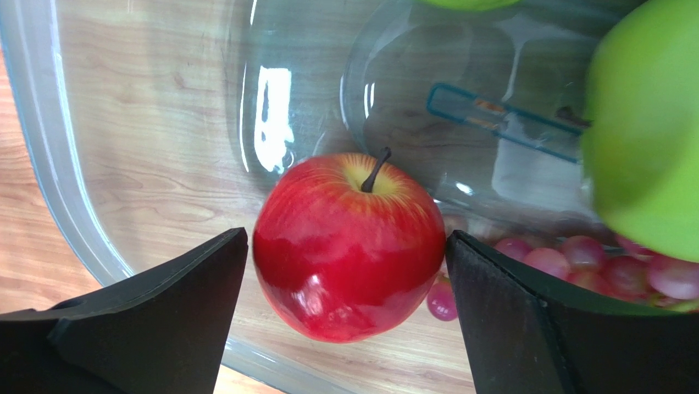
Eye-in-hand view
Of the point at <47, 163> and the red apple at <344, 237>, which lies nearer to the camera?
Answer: The red apple is nearer.
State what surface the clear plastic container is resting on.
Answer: The clear container is on a surface with a wood-grain look.
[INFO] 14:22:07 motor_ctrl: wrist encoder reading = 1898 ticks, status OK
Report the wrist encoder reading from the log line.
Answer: 1898 ticks
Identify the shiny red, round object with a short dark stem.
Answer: a red apple
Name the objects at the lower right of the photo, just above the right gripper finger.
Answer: red grapes
